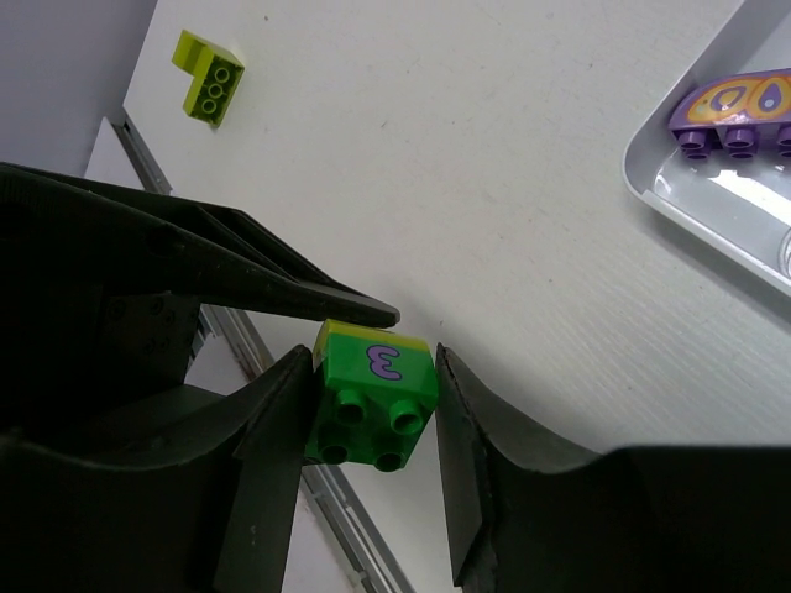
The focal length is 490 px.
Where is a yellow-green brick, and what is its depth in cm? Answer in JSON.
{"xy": [377, 407], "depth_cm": 12.8}
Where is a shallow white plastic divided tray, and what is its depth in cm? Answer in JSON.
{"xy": [726, 200], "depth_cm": 20.2}
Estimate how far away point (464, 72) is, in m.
0.294
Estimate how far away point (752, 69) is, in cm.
19.8
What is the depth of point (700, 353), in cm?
20.8
